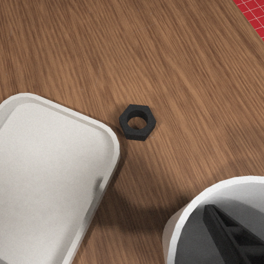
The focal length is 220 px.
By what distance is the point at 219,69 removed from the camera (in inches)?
10.05

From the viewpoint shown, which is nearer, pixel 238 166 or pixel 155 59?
pixel 238 166

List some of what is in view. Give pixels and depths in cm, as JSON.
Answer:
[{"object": "nut", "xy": [139, 113], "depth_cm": 22.6}, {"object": "tray", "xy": [33, 181], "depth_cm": 20.8}, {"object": "cup", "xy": [243, 204], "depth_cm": 14.1}]

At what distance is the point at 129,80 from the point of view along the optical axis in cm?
25.0

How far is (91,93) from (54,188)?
10.8cm

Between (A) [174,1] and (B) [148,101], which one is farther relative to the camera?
(A) [174,1]

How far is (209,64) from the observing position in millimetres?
257

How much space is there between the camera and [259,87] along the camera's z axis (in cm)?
24.7

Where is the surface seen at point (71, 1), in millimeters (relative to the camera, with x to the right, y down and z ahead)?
(-83, -177, 293)

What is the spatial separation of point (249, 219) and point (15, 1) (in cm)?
36.6

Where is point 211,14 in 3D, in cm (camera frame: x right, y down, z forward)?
(9.9, -14.7, 28.3)

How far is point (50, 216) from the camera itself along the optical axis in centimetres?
19.8

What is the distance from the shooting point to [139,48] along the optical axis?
10.46 inches

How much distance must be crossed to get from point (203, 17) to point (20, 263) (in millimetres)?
332

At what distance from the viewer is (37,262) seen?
18.5 cm

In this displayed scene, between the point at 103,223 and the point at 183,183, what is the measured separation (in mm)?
83

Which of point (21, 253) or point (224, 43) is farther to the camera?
point (224, 43)

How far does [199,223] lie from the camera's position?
0.196 meters
